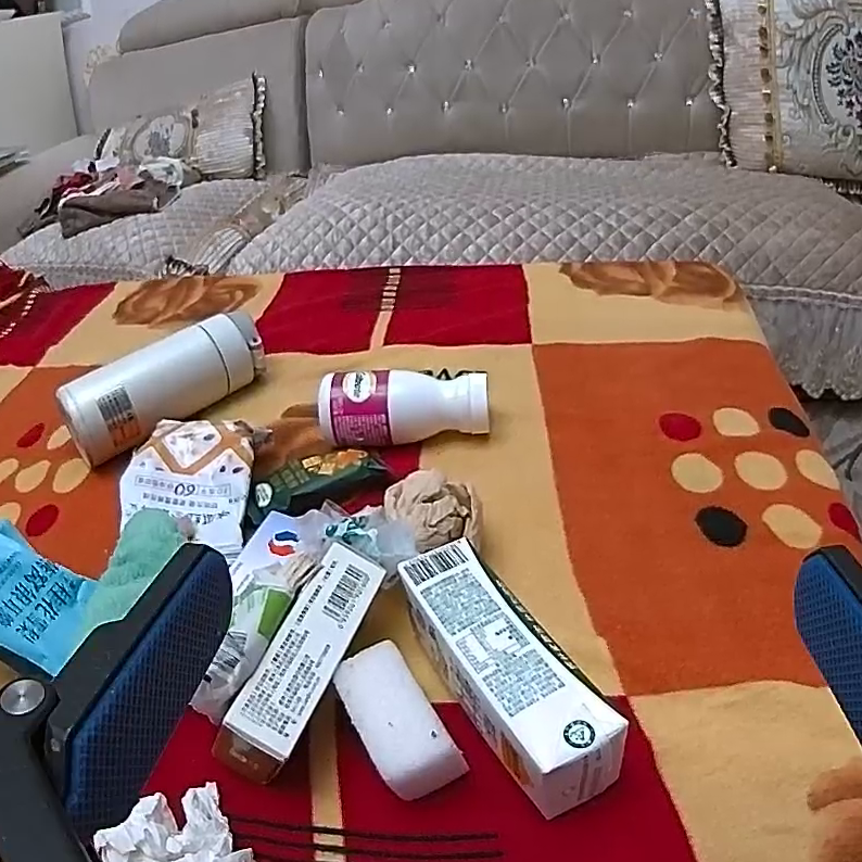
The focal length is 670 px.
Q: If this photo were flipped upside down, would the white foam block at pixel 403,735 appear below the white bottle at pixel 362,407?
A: no
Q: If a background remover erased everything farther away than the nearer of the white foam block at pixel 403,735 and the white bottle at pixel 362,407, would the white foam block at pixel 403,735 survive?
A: yes
